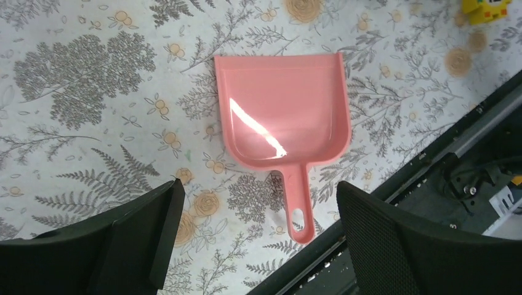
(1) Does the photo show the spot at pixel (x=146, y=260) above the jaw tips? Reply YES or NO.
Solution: NO
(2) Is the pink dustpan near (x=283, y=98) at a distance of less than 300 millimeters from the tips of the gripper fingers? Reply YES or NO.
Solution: YES
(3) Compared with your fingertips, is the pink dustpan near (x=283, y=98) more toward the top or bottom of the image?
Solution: top
